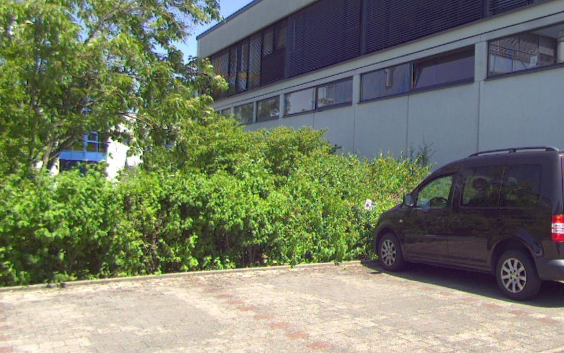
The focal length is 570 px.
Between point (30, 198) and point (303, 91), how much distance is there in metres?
17.8

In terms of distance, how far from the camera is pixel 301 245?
9.80 m

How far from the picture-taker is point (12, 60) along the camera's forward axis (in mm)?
9531

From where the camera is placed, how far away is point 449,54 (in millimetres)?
15356

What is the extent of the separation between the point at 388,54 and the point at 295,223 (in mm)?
9077

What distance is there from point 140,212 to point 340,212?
11.5 feet

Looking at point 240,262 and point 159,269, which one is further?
point 240,262

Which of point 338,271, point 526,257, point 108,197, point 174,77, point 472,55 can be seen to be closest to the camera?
point 526,257

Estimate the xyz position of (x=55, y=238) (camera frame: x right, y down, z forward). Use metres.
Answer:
(-2.97, 0.79, 8.05)

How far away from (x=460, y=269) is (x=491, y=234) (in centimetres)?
172

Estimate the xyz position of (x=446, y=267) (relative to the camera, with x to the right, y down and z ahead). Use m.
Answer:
(2.67, 1.42, 8.99)

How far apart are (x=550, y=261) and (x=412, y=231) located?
8.22 ft

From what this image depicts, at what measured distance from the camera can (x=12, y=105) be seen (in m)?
9.39

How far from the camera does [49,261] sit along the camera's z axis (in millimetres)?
8226

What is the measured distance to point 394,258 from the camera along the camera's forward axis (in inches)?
354

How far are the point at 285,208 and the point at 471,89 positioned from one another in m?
6.87

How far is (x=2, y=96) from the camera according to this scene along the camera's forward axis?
933 centimetres

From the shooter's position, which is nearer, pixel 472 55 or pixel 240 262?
pixel 240 262

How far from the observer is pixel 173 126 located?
11404mm

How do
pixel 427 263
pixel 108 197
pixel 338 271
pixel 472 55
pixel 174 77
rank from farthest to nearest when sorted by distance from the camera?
pixel 472 55
pixel 174 77
pixel 427 263
pixel 338 271
pixel 108 197

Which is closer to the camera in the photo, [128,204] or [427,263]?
[128,204]

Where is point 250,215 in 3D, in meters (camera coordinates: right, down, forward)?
(-0.46, 0.59, 9.10)

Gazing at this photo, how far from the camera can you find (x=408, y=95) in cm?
1622
